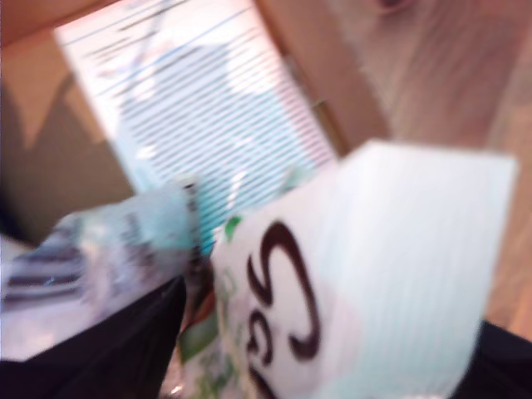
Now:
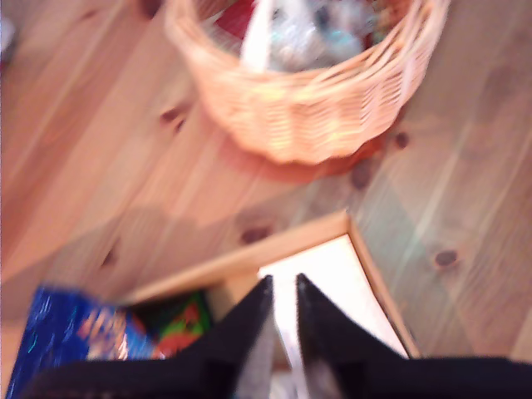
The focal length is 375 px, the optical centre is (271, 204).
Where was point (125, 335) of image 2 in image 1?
out of view
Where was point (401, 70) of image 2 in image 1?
out of view
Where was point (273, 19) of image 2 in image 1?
out of view
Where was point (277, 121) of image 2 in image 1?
out of view
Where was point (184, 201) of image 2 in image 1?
out of view
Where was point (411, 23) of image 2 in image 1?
out of view
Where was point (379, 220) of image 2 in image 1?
out of view
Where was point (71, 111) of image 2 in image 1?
out of view
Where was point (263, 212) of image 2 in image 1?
out of view
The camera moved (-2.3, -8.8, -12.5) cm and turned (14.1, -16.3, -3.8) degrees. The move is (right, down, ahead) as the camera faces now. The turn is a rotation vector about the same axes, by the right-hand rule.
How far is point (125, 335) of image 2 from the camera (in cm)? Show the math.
Same point in image 1: out of view, so can't triangulate
Estimated depth ≈ 25.1 cm
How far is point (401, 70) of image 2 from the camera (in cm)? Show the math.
Same point in image 1: out of view, so can't triangulate
Estimated depth ≈ 21.8 cm
